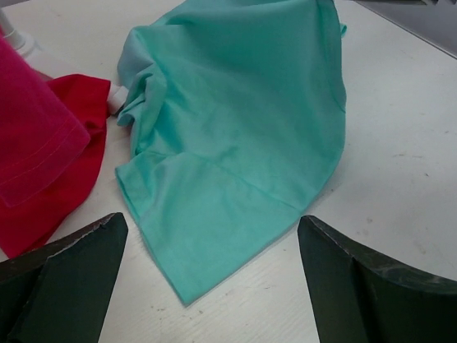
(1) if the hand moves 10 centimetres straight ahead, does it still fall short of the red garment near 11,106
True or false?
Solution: false
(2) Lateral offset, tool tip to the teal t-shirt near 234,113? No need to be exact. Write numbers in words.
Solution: two centimetres right
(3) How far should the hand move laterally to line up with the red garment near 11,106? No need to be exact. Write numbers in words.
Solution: ten centimetres left
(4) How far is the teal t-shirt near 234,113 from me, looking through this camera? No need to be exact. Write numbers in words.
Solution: thirty-eight centimetres
